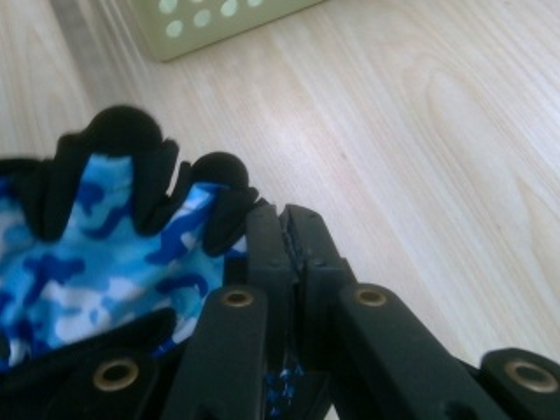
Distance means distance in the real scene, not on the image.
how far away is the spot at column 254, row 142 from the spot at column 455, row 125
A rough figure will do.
0.10 metres.
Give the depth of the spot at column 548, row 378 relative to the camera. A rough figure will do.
0.06 metres.
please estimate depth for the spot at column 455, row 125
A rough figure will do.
0.20 metres.
